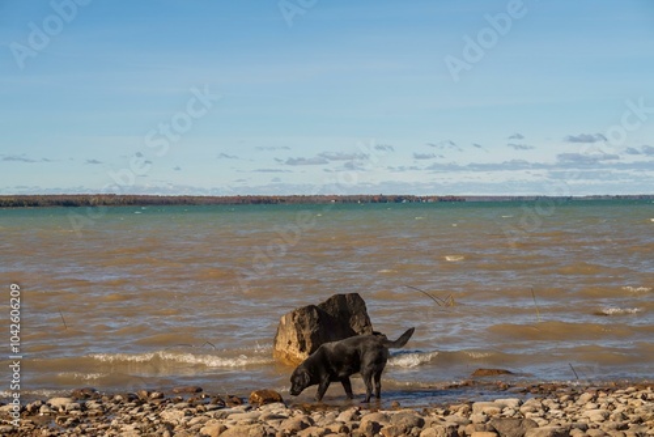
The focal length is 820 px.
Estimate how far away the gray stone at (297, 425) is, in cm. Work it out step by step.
Endpoints: (281, 429), (309, 418)
True span ~ 30.7 cm
Span in the image = sqrt((309 - 281)**2 + (429 - 418)**2) = 30 px
Depth = focal length * true span / span in the image = 820 * 30.7 / 30 = 839.1 cm
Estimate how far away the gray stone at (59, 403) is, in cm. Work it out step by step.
Endpoints: (47, 402), (72, 401)
True span ~ 31.1 cm
Span in the image = sqrt((72 - 47)**2 + (402 - 401)**2) = 25 px
Depth = focal length * true span / span in the image = 820 * 31.1 / 25 = 1020.1 cm
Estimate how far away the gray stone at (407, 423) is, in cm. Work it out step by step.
Endpoints: (393, 425), (421, 416)
True span ~ 29.4 cm
Span in the image = sqrt((421 - 393)**2 + (425 - 416)**2) = 29 px
Depth = focal length * true span / span in the image = 820 * 29.4 / 29 = 831.3 cm
